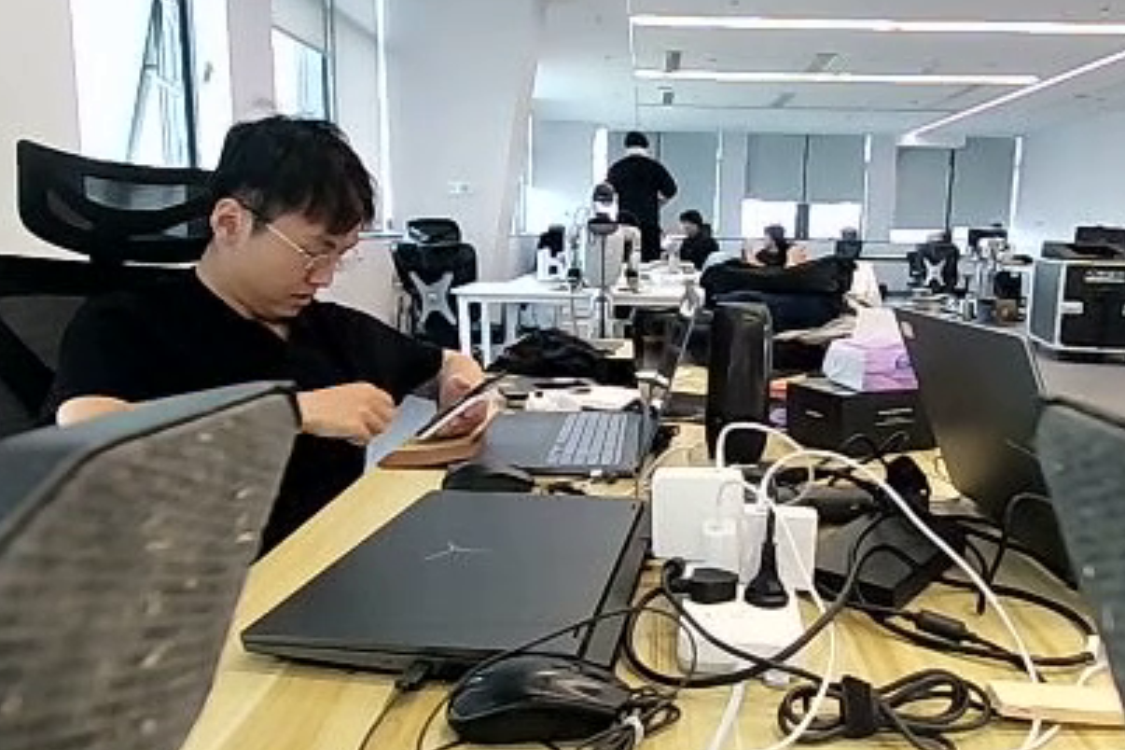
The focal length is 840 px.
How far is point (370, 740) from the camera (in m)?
0.52
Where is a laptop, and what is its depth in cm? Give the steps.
Position in the image: (477, 575)
Edge pixels: (306, 584), (636, 584)
Apparent size = 636 - 306 = 330 px
True size ≈ 27.0 cm
Distance from the camera = focal length × true size / apparent size = 840 × 27.0 / 330 = 68.7 cm
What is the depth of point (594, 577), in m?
0.71
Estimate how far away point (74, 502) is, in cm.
6.2
